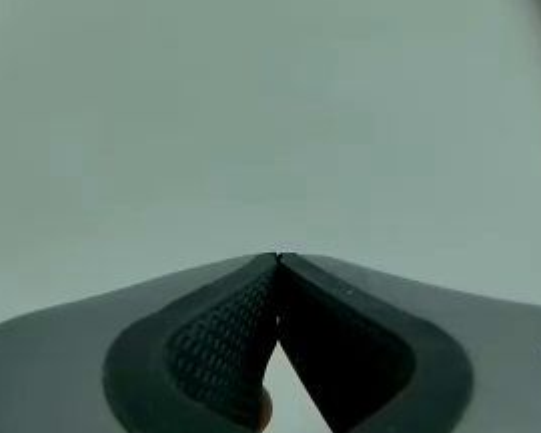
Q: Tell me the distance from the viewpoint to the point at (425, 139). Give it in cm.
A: about 27.2 cm
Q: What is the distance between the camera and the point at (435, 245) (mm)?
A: about 277 mm
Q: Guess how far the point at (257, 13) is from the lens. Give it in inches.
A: about 11.8 in
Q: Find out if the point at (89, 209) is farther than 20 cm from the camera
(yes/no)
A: yes
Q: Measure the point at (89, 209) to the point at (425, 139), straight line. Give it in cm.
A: about 39.3 cm
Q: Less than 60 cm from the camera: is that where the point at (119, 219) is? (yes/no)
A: yes
